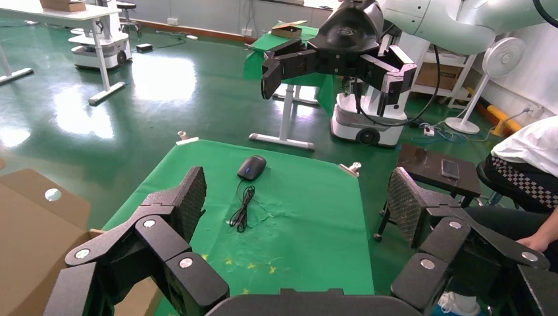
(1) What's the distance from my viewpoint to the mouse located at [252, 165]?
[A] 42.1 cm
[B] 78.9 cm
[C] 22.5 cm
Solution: B
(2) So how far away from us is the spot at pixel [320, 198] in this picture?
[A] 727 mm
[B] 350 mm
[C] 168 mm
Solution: A
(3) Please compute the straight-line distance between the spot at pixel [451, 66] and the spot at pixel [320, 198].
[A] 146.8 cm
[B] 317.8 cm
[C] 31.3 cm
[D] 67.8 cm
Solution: B
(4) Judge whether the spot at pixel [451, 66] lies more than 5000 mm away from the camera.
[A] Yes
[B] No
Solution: B
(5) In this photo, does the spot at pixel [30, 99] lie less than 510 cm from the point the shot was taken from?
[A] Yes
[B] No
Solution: A
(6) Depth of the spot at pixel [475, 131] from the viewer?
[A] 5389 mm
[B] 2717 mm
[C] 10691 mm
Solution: B
